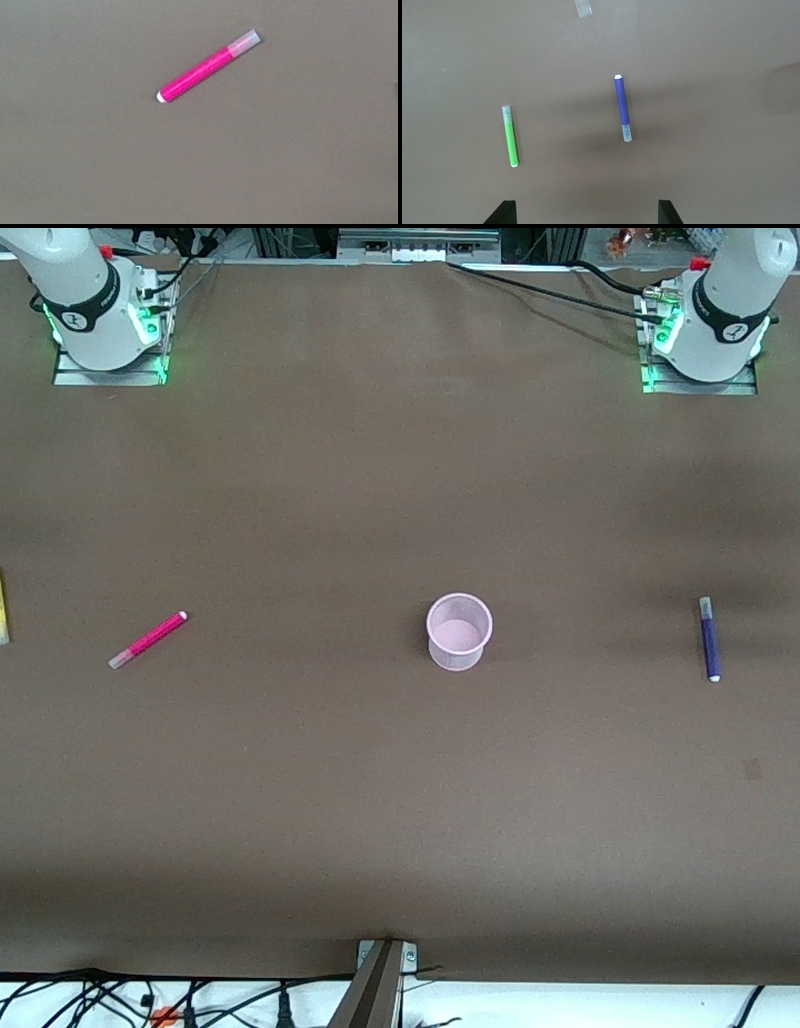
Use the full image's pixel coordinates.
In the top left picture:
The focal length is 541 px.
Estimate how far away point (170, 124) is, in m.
0.618
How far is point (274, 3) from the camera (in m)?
0.595
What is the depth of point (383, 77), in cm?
60.4
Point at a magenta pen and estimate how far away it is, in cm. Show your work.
Position in the image: (209, 67)
Edges: (157, 100), (258, 33)
Span in the image = √((258 − 157)² + (100 − 33)²) = 121 px
Actual span ≈ 13.5 cm
Distance from the camera = focal length × actual span ÷ span in the image = 541 × 13.5 ÷ 121 = 60.4 cm
